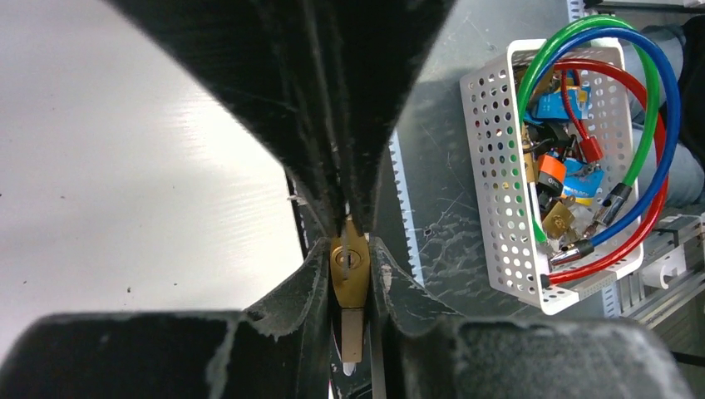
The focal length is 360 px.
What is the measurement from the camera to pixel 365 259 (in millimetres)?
114

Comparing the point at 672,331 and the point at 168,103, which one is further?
the point at 672,331

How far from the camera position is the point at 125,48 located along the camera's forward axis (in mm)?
286

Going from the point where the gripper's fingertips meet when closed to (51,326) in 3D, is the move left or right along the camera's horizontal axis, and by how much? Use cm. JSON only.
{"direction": "left", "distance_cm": 2.8}

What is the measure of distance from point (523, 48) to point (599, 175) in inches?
9.14

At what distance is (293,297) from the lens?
8.8cm

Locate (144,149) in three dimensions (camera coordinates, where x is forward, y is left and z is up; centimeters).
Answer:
(29.2, 17.5, 4.2)

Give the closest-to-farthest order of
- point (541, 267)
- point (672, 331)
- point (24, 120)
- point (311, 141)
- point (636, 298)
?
1. point (311, 141)
2. point (24, 120)
3. point (541, 267)
4. point (636, 298)
5. point (672, 331)

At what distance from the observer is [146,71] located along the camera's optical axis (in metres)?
0.293

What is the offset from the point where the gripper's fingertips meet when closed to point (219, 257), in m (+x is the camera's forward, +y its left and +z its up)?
(0.170, 0.122, -0.032)

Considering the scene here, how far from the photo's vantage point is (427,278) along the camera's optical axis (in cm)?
41.7

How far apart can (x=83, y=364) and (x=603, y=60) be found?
1.869 feet

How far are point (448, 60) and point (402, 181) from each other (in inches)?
6.33

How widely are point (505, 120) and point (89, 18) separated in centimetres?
38.2

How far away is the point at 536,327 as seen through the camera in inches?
1.31

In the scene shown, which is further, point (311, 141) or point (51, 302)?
point (51, 302)

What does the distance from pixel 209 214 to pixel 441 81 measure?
296 mm

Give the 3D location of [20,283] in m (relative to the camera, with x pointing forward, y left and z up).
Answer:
(0.259, 0.245, -0.060)

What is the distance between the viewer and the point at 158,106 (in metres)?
0.297

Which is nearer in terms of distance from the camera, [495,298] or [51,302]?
[51,302]

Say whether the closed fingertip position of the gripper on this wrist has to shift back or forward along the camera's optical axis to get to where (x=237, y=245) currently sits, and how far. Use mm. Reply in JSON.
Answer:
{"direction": "forward", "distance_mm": 177}

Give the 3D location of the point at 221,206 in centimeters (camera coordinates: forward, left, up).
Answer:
(32.0, 12.2, -0.5)

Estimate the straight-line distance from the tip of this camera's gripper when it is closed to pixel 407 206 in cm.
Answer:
26.2

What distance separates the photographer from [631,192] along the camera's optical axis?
466mm

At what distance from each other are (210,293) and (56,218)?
128 millimetres

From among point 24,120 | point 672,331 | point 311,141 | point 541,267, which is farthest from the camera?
point 672,331

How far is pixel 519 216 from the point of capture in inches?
15.29
